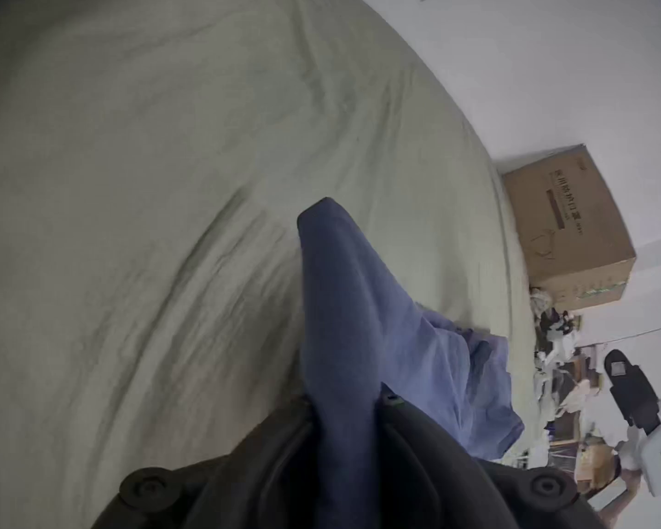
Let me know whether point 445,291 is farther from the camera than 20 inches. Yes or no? No
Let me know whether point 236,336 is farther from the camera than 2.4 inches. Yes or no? Yes
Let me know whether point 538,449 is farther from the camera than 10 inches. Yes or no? Yes
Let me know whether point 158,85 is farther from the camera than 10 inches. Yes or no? No
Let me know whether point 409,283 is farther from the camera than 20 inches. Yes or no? No
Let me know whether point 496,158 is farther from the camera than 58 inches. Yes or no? No
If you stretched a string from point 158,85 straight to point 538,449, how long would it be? Approx. 58.6 inches
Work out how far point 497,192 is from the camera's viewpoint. Approx. 31.6 inches
